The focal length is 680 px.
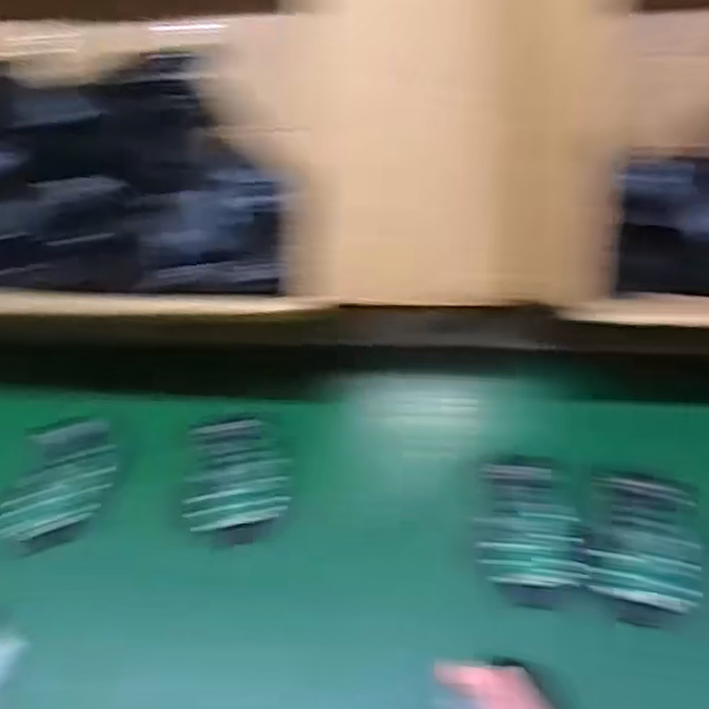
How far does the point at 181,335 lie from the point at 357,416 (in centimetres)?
21.7

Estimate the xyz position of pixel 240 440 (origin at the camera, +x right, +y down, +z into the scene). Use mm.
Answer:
(-96, 73, 576)

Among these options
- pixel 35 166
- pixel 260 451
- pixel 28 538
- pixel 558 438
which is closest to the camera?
pixel 28 538

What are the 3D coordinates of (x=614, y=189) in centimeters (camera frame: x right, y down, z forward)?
(18.4, -11.6, 47.9)

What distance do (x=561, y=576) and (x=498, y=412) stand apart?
32.2 cm

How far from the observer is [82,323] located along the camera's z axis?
682 millimetres

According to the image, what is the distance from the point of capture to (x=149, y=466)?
555 millimetres

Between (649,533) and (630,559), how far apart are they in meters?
0.025

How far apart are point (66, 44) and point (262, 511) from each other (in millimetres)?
531

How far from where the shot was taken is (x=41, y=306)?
26.22 inches

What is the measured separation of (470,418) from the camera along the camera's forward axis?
0.786 m

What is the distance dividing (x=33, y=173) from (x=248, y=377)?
29.9 centimetres

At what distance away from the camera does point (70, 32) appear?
2.336ft

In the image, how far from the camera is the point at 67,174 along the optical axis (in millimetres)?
647

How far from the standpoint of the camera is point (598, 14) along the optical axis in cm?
44.9

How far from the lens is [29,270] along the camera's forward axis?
64.9cm

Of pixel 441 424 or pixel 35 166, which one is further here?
pixel 441 424

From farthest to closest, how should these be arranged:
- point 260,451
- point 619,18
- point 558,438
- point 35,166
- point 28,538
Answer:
point 558,438, point 35,166, point 260,451, point 28,538, point 619,18

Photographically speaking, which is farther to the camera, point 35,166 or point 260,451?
point 35,166

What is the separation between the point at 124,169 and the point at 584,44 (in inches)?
16.54

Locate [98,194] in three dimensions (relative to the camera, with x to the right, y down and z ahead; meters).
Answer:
(-0.242, -0.152, 0.646)

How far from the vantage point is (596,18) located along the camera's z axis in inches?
17.71

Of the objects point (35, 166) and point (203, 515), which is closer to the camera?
point (203, 515)
